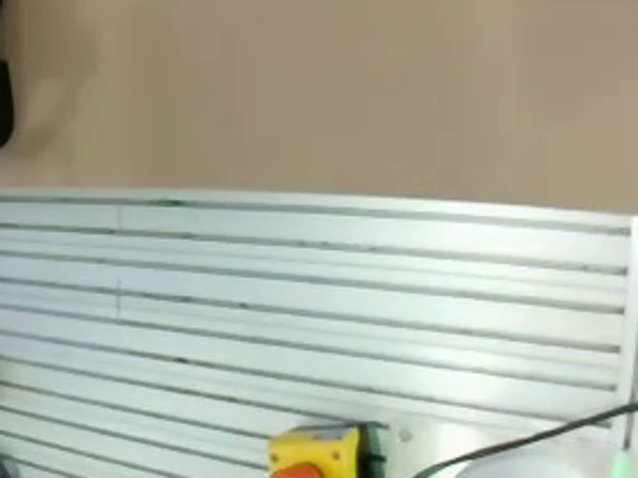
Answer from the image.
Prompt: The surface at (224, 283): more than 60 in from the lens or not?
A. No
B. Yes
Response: A.

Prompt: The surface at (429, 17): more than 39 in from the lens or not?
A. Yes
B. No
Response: B.

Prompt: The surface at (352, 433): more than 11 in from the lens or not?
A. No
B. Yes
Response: B.

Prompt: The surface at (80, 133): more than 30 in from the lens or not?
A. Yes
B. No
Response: B.

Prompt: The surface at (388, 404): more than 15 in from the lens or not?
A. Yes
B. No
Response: A.

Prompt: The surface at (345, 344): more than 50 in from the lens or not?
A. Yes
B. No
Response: B.

